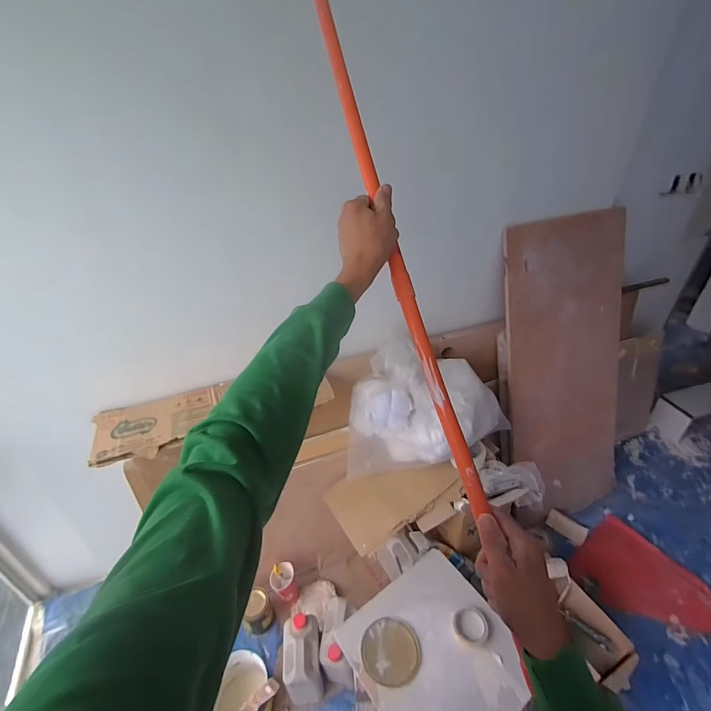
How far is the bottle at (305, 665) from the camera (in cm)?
123.5
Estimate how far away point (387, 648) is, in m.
1.06
